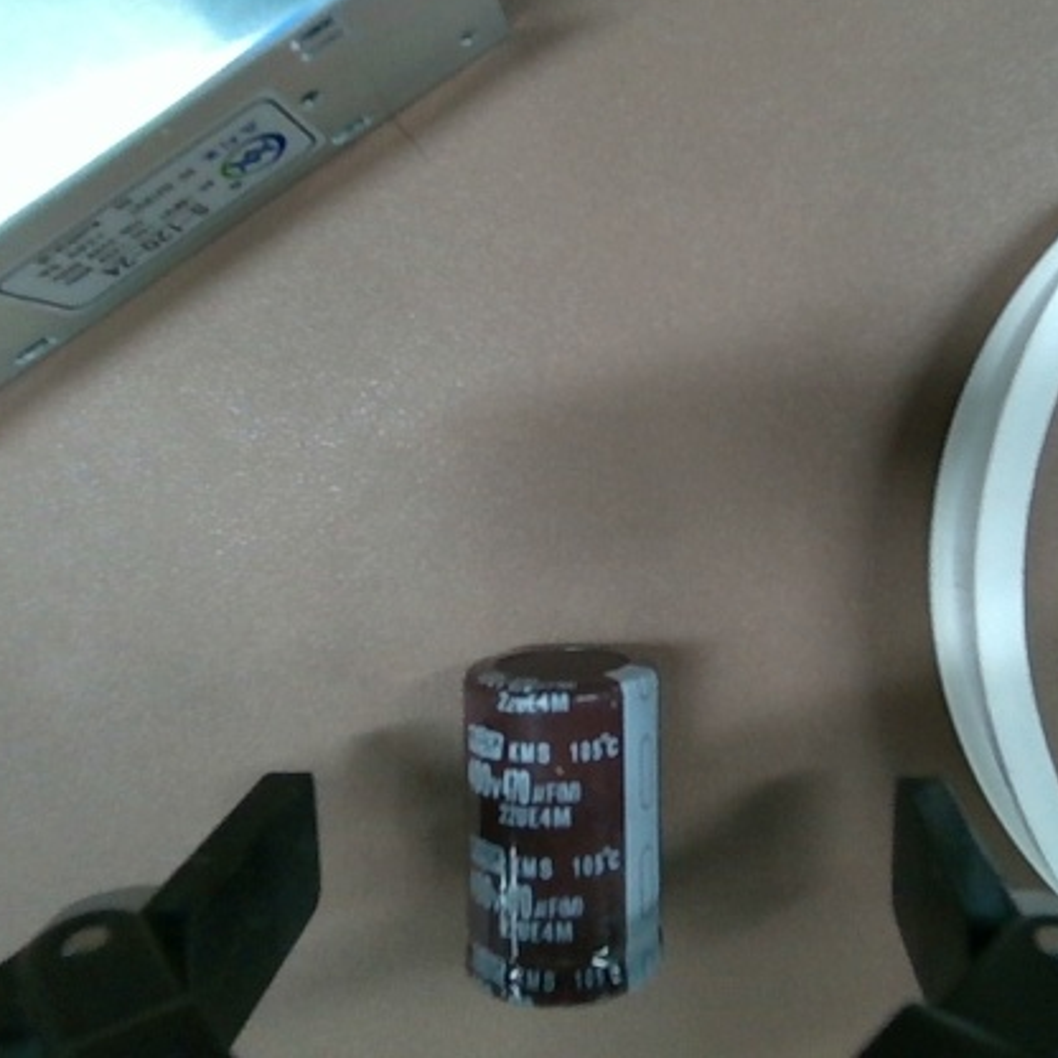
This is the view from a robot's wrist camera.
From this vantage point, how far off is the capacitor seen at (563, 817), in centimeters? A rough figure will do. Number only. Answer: 14
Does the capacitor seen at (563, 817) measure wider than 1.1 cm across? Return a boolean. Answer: True
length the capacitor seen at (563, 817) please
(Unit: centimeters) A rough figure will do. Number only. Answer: 5
